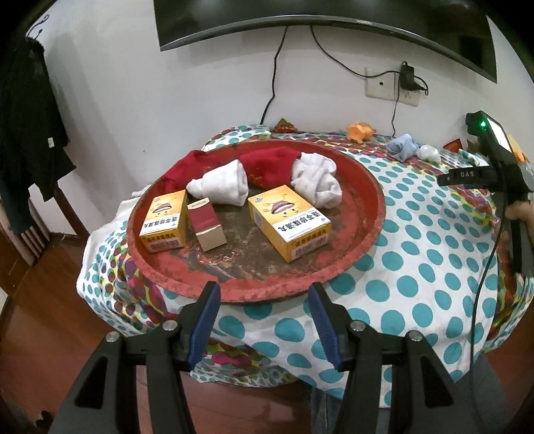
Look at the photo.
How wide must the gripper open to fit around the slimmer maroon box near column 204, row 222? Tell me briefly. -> About 2.8 centimetres, judging by the image.
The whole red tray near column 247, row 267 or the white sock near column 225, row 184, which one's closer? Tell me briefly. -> That would be the whole red tray.
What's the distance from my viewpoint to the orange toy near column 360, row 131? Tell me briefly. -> Roughly 40.3 centimetres.
